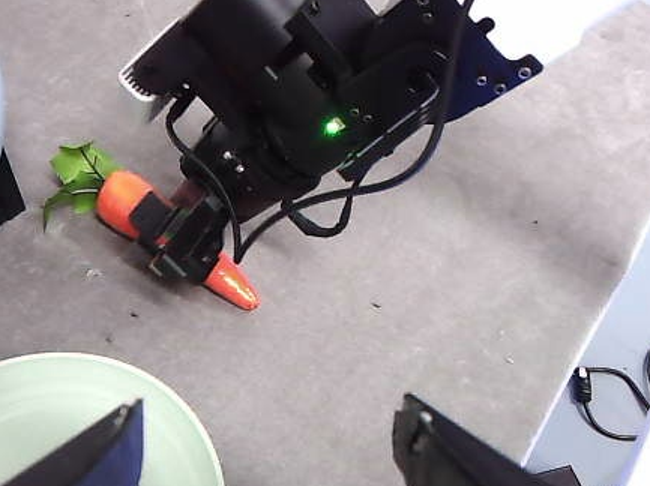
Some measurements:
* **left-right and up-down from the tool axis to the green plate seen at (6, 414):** 0.155 m left; 0.141 m down
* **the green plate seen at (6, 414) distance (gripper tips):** 0.313 m
